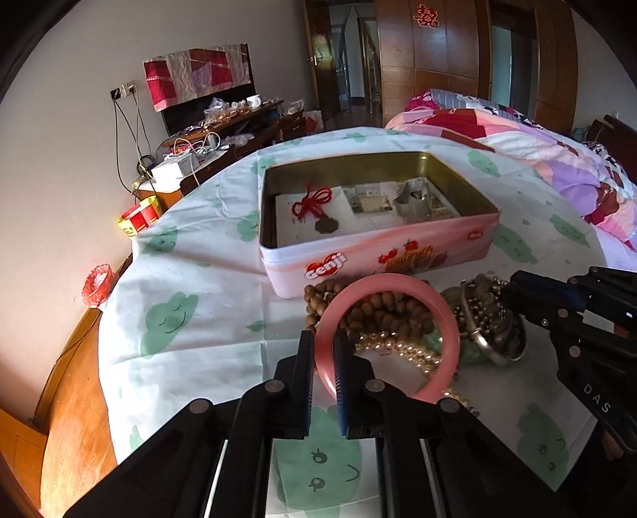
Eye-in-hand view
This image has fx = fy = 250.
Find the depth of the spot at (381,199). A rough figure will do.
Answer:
That's 26 centimetres.
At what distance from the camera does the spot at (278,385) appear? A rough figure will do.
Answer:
Depth: 7 centimetres.
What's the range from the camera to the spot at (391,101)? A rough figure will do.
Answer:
It's 238 centimetres away.
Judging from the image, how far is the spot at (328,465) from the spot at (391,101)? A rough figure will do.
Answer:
The distance is about 330 centimetres.
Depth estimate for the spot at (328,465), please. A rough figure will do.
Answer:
The spot at (328,465) sits about 9 centimetres away.
